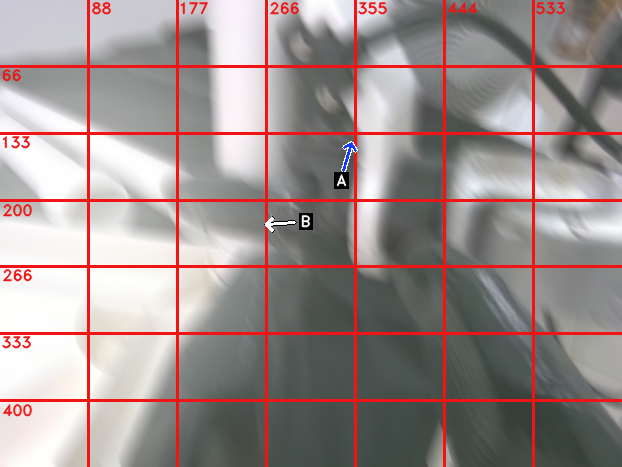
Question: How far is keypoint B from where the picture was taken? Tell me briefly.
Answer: 17.3 cm or so.

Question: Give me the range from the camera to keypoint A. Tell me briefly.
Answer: Approximately 16.0 cm.

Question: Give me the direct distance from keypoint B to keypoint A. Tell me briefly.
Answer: They're about 4.8 cm apart.

